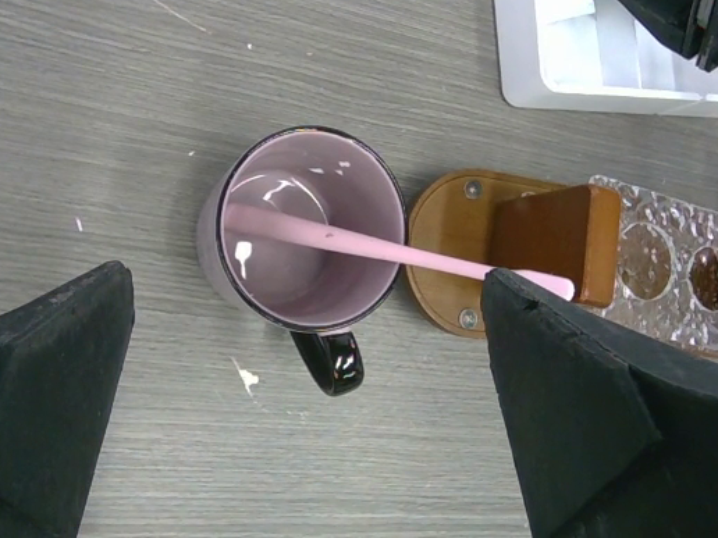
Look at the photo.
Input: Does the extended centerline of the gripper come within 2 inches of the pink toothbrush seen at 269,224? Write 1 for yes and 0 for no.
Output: 0
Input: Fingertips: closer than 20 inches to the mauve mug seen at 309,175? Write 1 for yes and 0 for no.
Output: 1
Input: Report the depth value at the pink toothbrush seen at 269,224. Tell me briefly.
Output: Roughly 11.6 inches from the viewpoint.
